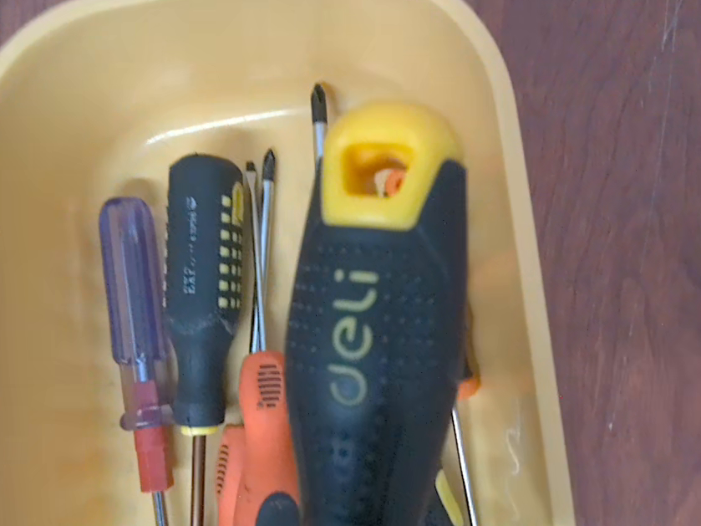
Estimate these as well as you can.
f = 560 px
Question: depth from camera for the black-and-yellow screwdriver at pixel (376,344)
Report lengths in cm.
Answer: Around 8.2 cm.

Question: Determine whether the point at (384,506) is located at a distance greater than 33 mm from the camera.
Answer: yes

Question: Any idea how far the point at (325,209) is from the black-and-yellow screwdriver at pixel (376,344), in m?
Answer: 0.023 m or so.

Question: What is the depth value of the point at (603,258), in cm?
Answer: Roughly 21.5 cm.

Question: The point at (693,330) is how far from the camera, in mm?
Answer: Its depth is about 209 mm.

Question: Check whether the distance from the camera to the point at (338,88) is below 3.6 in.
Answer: no

